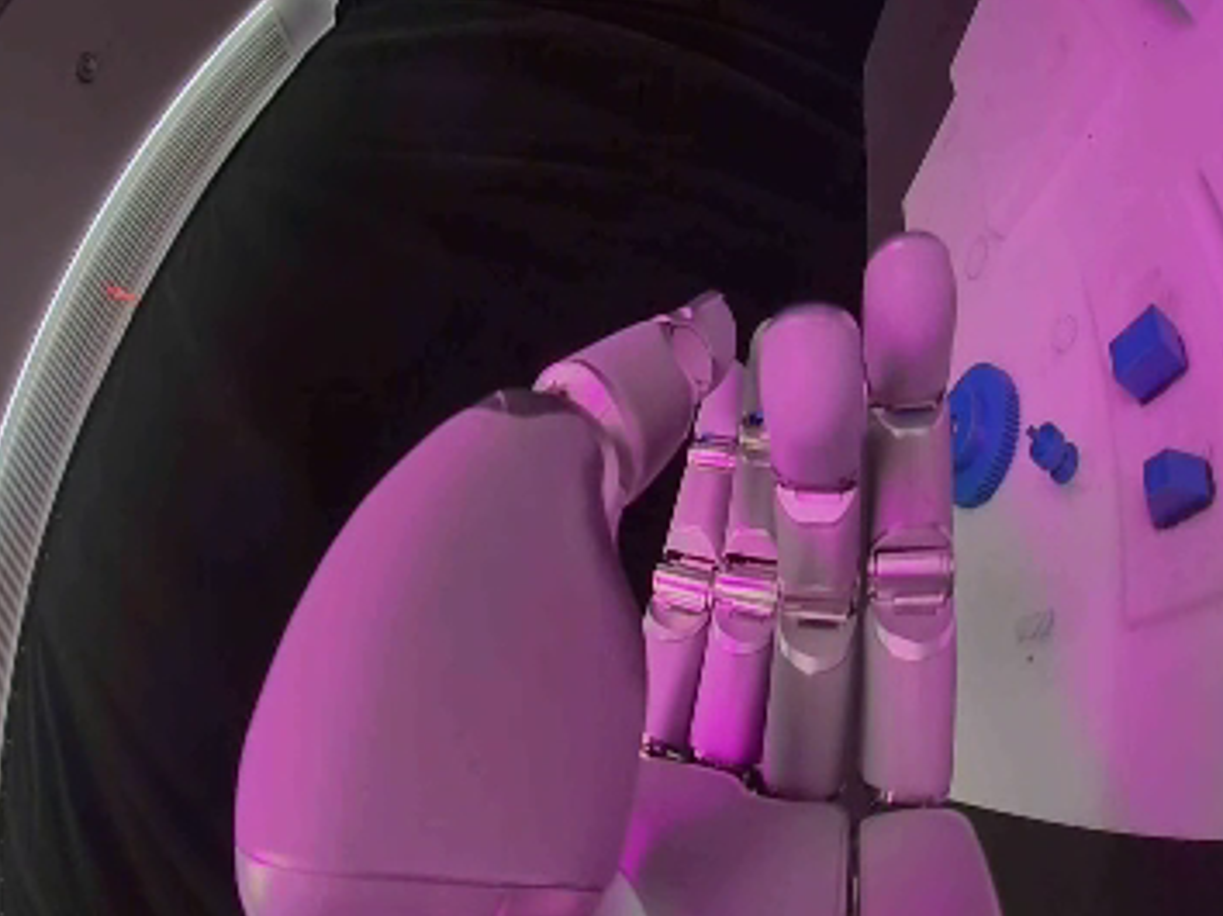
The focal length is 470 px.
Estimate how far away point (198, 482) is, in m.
0.710
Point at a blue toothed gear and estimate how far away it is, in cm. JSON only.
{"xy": [986, 413], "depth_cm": 16.6}
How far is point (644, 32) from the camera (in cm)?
85.9
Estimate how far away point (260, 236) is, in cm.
86.7
